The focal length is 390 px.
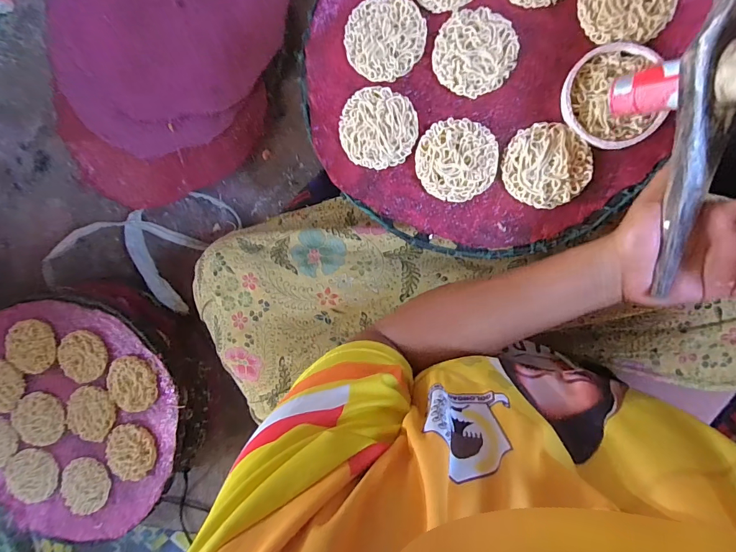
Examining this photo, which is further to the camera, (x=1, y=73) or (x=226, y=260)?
(x=1, y=73)

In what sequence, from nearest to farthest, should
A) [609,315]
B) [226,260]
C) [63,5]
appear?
[609,315], [226,260], [63,5]

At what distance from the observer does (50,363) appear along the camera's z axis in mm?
556

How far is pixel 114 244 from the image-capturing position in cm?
61.1

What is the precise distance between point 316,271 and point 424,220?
0.482ft

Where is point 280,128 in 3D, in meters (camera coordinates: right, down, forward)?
(-0.136, -0.230, 0.603)

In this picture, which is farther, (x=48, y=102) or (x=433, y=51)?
(x=48, y=102)

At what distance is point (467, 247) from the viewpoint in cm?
37.5

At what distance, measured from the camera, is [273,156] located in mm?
609

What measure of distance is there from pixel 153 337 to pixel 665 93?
0.642 metres

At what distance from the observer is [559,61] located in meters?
0.354

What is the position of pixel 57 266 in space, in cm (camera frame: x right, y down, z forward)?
(-50.8, -1.5, 63.2)

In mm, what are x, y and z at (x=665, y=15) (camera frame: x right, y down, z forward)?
(255, -223, 331)

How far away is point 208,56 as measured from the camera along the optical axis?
60.0 cm

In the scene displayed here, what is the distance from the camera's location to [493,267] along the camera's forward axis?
418 millimetres

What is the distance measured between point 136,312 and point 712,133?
664mm

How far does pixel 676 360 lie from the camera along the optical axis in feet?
1.301

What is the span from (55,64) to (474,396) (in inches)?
31.52

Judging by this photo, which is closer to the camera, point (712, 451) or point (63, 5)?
point (712, 451)

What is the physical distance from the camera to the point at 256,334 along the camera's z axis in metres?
0.461

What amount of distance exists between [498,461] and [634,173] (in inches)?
11.23

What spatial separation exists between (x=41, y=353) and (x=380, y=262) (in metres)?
0.514

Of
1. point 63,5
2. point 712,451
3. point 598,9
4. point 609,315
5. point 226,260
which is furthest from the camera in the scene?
point 63,5
